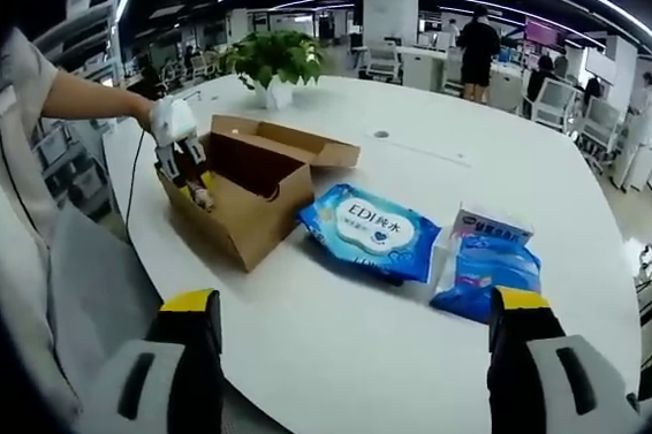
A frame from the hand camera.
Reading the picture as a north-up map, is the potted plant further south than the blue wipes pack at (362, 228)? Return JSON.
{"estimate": "no"}
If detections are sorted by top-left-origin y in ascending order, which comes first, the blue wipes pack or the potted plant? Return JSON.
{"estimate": "the potted plant"}
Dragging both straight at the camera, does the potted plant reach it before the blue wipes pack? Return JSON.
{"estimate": "no"}
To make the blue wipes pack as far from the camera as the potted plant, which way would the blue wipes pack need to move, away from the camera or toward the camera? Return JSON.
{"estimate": "away from the camera"}
